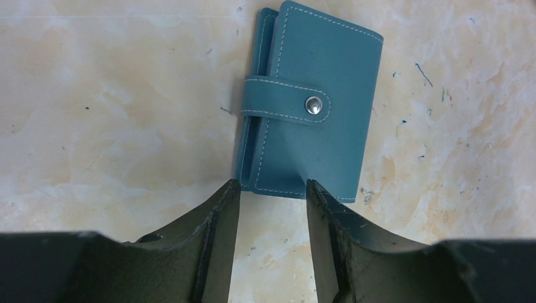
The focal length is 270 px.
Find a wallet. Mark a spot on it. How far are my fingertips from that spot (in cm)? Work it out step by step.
Where the fingertips would meet: pixel (272, 187), depth ≈ 14.9 cm
Wallet: pixel (310, 85), depth ≈ 14.6 cm
Forward = object depth - fingertip depth = 14.6 - 14.9 = -0.3 cm
Right of the fingertips ≈ 2.0 cm
Down from the fingertips ≈ -5.5 cm
Total distance = sqrt(forward^2 + right^2 + down^2) = sqrt((-0.3)^2 + 2.0^2 + (-5.5)^2) = 5.9 cm
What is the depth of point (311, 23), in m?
0.144
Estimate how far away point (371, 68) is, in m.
0.158
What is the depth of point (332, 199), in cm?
11.4
